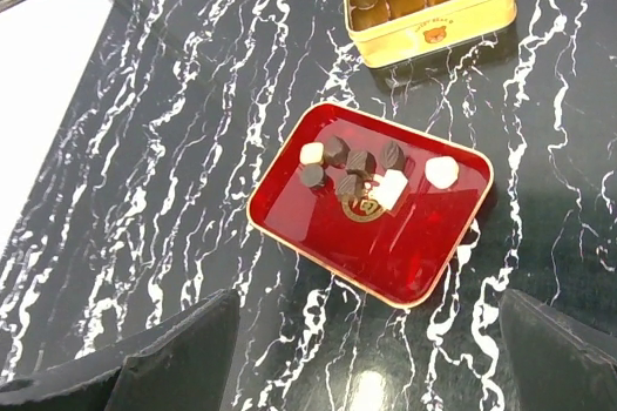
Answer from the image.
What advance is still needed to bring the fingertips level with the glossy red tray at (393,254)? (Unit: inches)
8.0 inches in the pointing direction.

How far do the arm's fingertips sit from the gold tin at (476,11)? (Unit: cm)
It's 43.6 centimetres.

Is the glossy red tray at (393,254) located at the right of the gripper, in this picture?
Yep.

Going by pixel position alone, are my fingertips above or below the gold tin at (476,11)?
The fingertips appear below the gold tin at (476,11) in the camera image.

